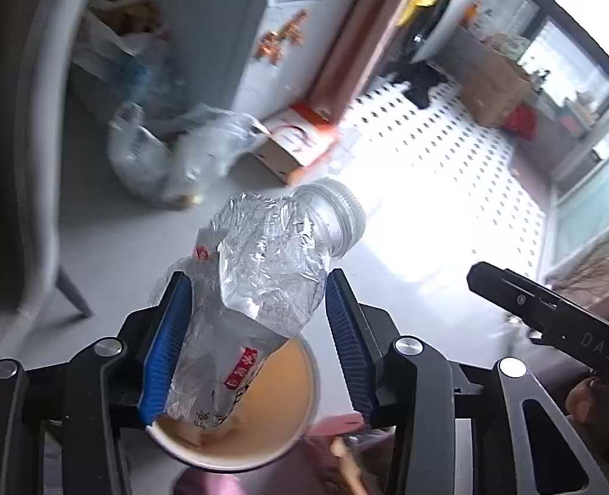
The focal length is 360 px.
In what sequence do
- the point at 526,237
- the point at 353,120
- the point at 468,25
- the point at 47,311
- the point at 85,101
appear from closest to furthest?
1. the point at 47,311
2. the point at 85,101
3. the point at 353,120
4. the point at 526,237
5. the point at 468,25

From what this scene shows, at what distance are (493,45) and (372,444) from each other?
2641 millimetres

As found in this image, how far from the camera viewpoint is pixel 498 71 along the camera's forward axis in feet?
6.313

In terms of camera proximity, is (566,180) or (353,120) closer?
(353,120)

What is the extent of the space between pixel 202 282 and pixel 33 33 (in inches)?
7.24

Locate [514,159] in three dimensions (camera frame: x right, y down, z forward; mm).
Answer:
(1435, -519, 2096)

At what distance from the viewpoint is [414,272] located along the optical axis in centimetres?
121.7

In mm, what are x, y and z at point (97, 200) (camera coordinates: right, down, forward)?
(-550, -112, 851)

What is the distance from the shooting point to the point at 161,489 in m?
0.616

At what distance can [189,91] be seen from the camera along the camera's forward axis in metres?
0.939

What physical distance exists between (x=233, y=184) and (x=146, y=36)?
1.673 feet

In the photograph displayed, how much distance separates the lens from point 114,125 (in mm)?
744

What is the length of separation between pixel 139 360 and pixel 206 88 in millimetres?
977

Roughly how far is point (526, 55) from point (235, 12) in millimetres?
2426

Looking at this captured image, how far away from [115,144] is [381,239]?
882mm

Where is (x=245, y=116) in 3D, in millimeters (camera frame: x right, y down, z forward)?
(-137, -307, 802)

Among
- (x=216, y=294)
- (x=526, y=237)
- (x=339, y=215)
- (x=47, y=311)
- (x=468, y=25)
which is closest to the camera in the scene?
(x=216, y=294)

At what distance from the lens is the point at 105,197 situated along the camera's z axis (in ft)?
2.833

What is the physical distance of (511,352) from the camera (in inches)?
48.67

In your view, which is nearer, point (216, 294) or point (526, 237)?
point (216, 294)

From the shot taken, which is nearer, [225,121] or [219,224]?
[219,224]

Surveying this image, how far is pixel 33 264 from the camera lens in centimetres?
29.5

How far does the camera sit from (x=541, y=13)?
1798 mm
